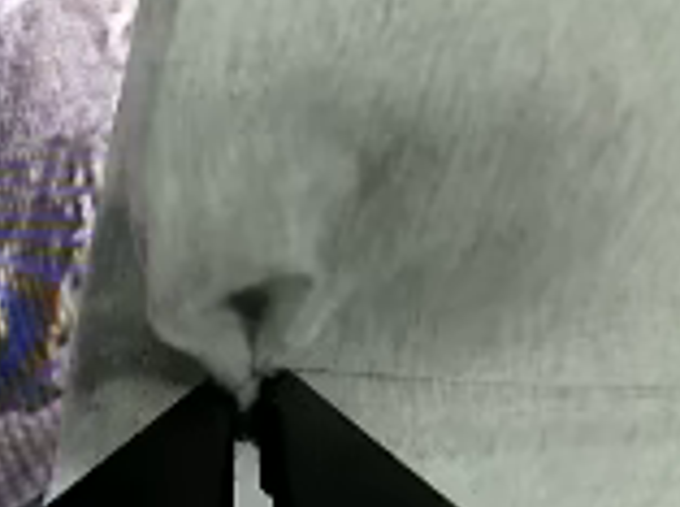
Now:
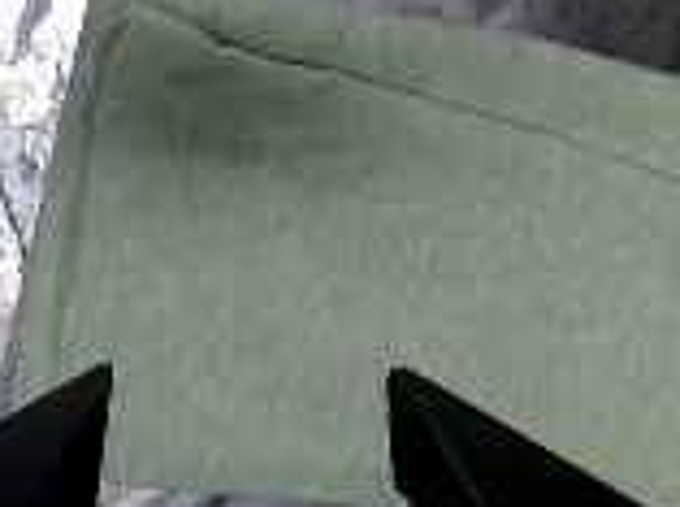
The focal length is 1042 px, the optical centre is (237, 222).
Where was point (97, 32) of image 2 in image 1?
moved
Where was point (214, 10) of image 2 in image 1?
moved
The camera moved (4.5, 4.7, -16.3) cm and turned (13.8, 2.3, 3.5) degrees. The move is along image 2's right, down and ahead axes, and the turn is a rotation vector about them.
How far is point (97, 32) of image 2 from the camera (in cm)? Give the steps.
Match in image 1: it moved, so can't triangulate
Estimated depth ≈ 32.9 cm
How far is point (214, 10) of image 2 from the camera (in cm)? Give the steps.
Match in image 1: it moved, so can't triangulate
Estimated depth ≈ 33.2 cm
